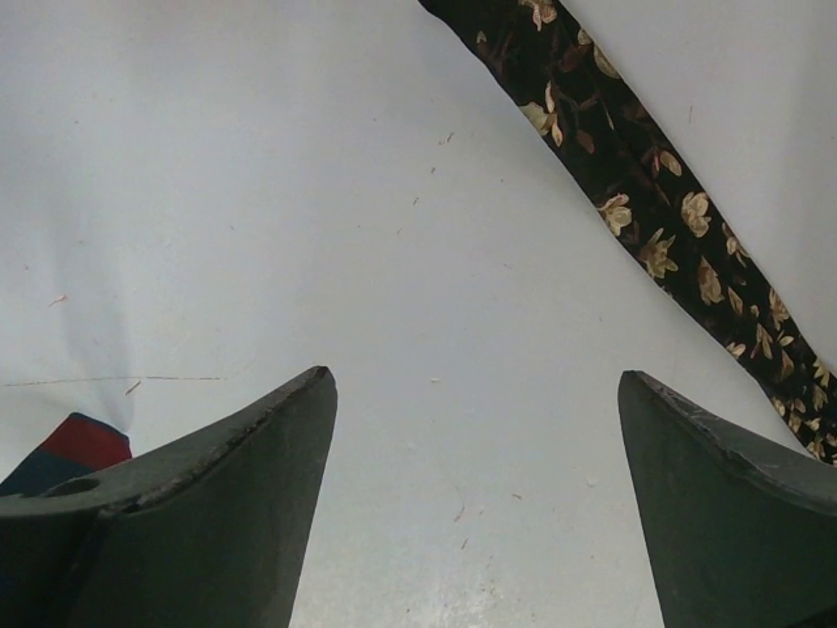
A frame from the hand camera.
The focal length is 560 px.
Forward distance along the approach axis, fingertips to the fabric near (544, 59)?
Around 6.3in.
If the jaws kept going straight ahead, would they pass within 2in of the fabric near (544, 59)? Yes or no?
Yes.
